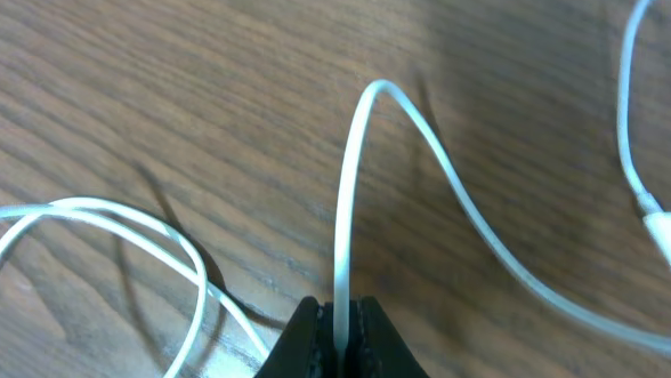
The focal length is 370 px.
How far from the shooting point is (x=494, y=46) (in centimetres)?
14.0

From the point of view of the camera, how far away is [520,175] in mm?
132

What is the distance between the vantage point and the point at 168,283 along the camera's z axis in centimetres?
13.4

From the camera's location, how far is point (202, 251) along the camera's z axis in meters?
0.135

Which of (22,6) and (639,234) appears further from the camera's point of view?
(22,6)

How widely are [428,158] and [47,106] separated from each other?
0.152 meters

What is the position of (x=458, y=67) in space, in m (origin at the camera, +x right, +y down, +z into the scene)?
(0.047, -0.046, 0.140)

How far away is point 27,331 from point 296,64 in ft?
0.458

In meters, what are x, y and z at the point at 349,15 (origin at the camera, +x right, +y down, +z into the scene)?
(0.006, -0.069, 0.146)

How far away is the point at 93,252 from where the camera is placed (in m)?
0.138

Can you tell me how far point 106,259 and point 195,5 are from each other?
0.348 feet

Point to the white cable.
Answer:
[347, 189]

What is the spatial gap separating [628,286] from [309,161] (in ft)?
0.388

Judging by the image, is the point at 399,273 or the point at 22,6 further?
the point at 22,6

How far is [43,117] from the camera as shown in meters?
0.148

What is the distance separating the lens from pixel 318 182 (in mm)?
136

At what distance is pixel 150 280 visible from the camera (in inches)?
5.31
